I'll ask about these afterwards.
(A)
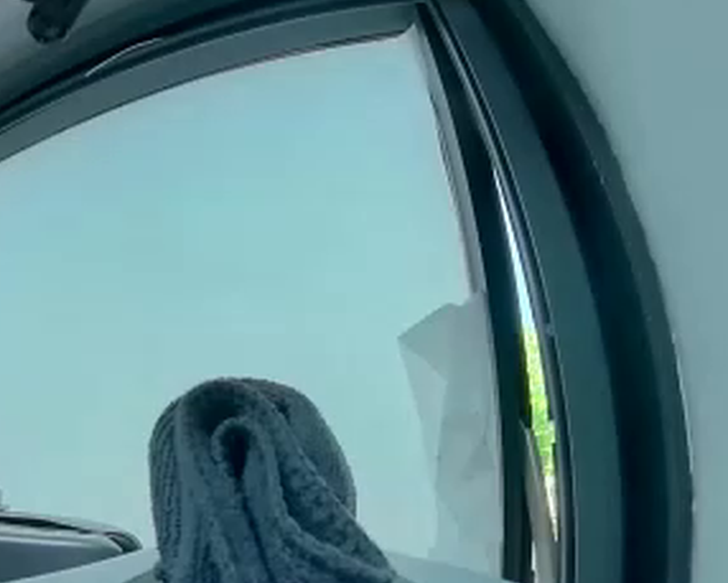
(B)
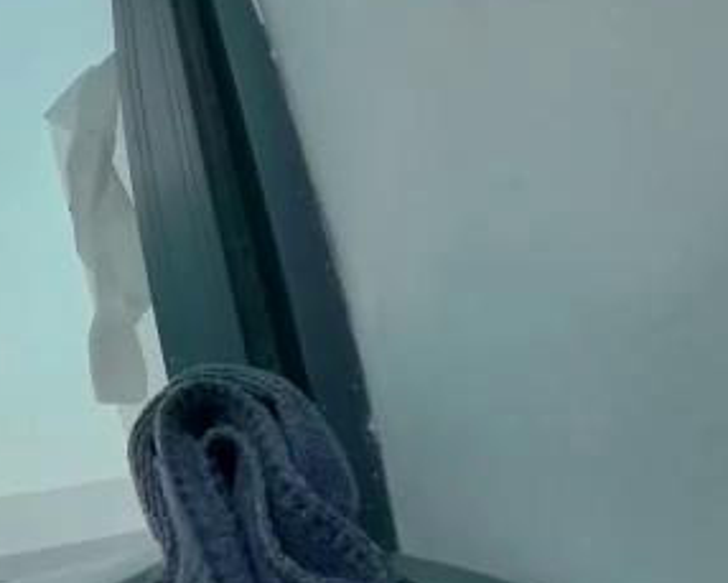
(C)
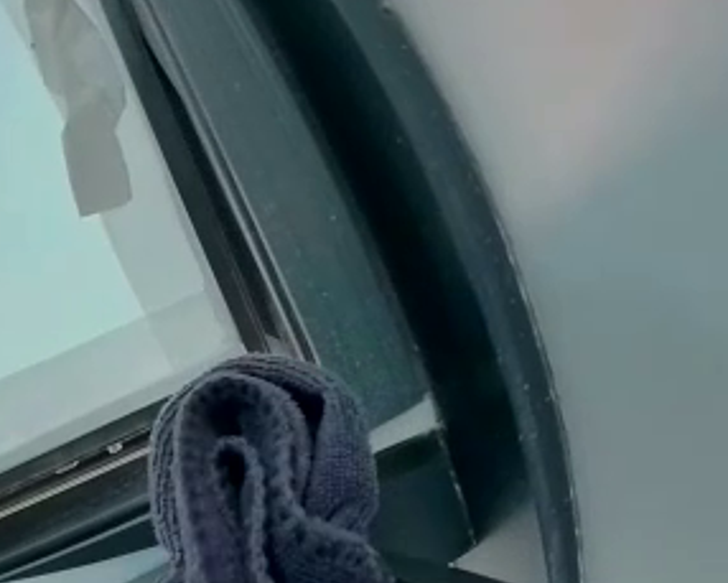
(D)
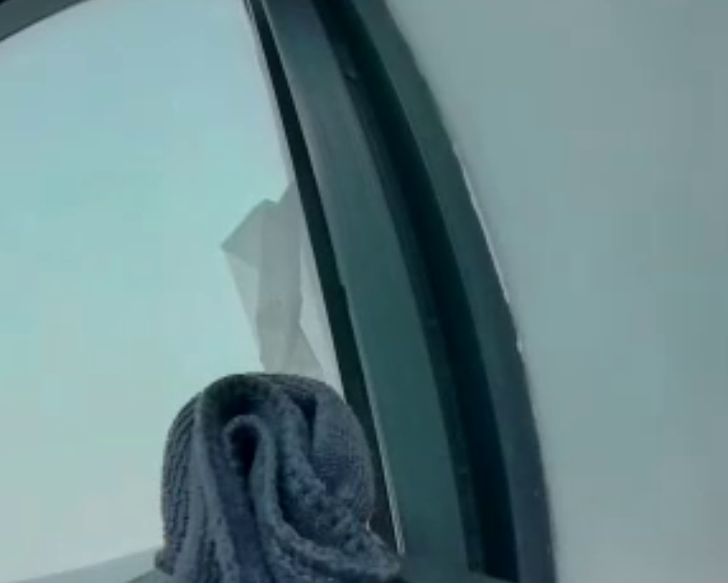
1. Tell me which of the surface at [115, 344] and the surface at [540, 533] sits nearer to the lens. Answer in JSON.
{"result": "surface at [540, 533]"}
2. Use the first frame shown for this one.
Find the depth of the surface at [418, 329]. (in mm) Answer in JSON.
{"result_mm": 366}
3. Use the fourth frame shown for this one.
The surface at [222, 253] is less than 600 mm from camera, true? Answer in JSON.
{"result": true}
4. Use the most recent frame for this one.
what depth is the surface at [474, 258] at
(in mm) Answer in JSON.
{"result_mm": 166}
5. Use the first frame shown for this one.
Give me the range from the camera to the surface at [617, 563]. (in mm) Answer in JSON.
{"result_mm": 176}
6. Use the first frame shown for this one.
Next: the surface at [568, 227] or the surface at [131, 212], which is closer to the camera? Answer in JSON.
{"result": "surface at [568, 227]"}
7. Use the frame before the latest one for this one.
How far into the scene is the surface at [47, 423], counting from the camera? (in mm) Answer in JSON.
{"result_mm": 228}
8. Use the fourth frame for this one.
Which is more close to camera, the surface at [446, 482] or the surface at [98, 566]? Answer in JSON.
{"result": "surface at [446, 482]"}
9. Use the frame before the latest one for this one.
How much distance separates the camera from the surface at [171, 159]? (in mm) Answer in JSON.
{"result_mm": 237}
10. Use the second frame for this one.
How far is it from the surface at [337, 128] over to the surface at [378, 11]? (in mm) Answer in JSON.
{"result_mm": 37}
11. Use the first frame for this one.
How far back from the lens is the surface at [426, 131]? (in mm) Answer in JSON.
{"result_mm": 429}
